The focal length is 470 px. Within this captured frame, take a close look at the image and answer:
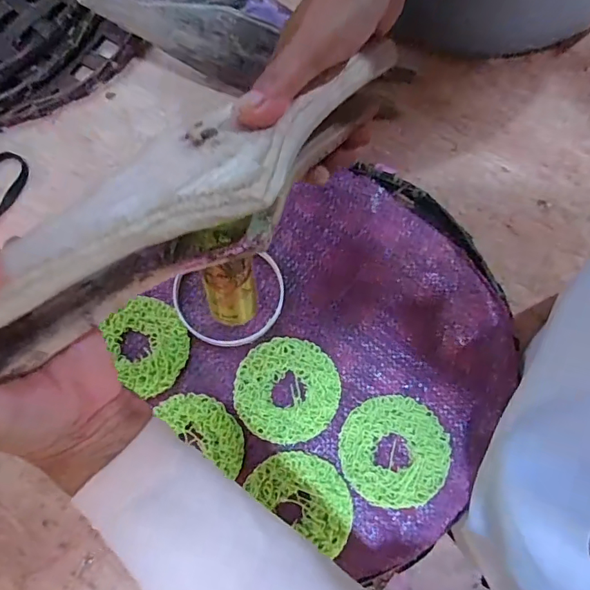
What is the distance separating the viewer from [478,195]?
43.5 centimetres

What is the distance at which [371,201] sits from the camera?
419 millimetres

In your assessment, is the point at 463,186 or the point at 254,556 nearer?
the point at 254,556

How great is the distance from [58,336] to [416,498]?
0.873ft

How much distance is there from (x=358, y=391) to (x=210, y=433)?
0.118m

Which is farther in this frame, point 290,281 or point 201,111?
point 201,111

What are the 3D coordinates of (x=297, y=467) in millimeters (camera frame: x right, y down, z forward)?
(2, 129, 342)

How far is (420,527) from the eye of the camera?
33.3 centimetres

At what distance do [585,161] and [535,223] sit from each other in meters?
0.081

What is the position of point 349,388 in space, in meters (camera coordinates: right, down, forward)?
(0.042, 0.075, 0.370)

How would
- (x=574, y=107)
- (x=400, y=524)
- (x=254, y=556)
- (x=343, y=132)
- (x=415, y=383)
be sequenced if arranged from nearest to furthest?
(x=254, y=556) → (x=343, y=132) → (x=400, y=524) → (x=415, y=383) → (x=574, y=107)

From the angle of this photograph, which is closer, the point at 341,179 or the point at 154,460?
the point at 154,460

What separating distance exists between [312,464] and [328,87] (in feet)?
0.818

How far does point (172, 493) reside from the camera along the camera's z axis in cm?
22.6

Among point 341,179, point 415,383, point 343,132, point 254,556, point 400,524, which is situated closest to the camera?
point 254,556

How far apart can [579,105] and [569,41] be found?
6.3cm

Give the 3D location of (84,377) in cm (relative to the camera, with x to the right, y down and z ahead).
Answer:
(-10.3, 4.1, 22.4)

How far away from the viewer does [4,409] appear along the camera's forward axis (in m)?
0.193

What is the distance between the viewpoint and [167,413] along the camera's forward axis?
13.83 inches

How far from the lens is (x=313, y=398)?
35.9 centimetres

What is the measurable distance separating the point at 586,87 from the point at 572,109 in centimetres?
2.7

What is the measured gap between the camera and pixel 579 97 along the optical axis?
47.4 cm

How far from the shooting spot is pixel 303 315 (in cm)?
38.8
